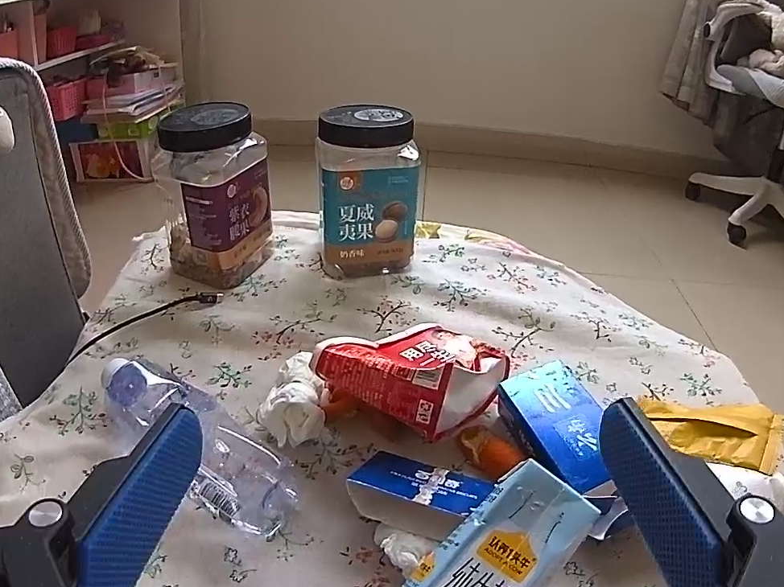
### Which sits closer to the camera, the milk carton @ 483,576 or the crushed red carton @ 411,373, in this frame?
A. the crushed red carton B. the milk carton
B

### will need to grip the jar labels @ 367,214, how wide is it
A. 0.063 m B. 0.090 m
B

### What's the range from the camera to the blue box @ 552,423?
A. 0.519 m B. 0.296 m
B

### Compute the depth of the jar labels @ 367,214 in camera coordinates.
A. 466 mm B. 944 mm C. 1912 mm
A

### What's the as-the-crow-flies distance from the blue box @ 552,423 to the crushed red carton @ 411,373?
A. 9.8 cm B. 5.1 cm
A

